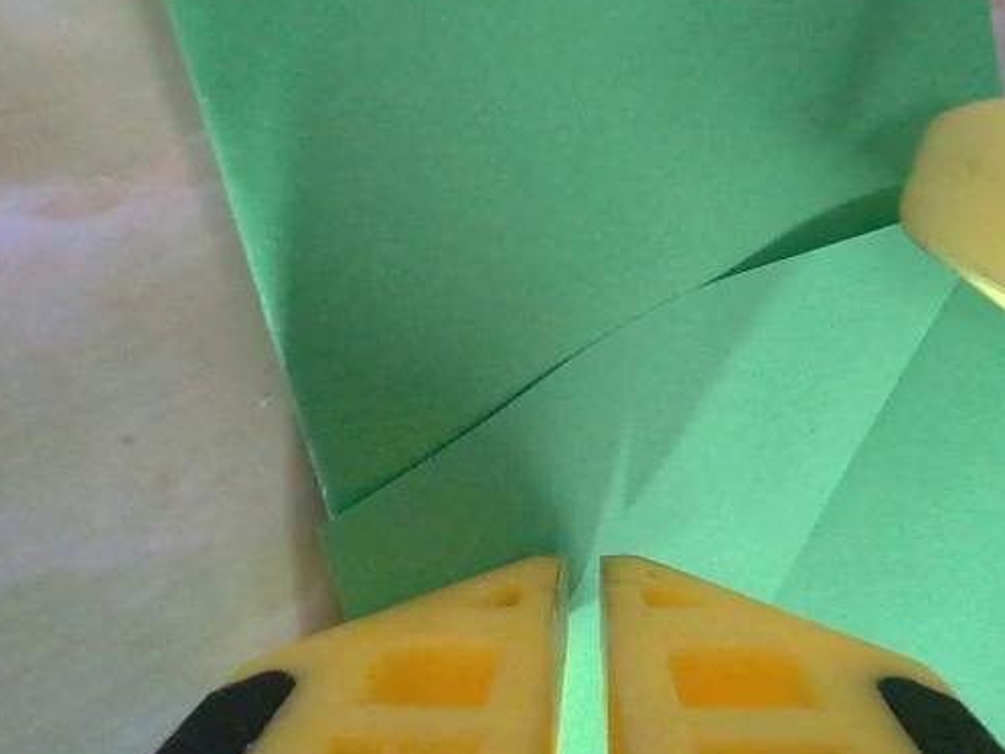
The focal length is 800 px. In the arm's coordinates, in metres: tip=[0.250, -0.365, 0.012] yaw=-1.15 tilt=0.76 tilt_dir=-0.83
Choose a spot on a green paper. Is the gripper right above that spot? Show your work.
Green paper: pixel (537, 71)
Where the gripper would land: (580, 544)
Gap right in the picture ~ -0.008 m
Gap up in the picture ~ 0.055 m
Picture right, in the arm's axes = (cos(yaw), sin(yaw)) = (cos(-1.15), sin(-1.15)) = (0.408, -0.913)
Picture up, in the arm's axes = (-sin(yaw), cos(yaw)) = (0.913, 0.408)
Move = gap right * picture right + gap up * picture up = -0.008 * (0.408, -0.913) + 0.055 * (0.913, 0.408) = (0.047, 0.030) m
New position = tip + move = (0.250, -0.365) + (0.047, 0.030) = (0.297, -0.335) m
Length of the move = sqrt(0.047**2 + 0.030**2) = 0.056 m
Lined up (within 0.02 m)? 0.056 >= 0.02, so no
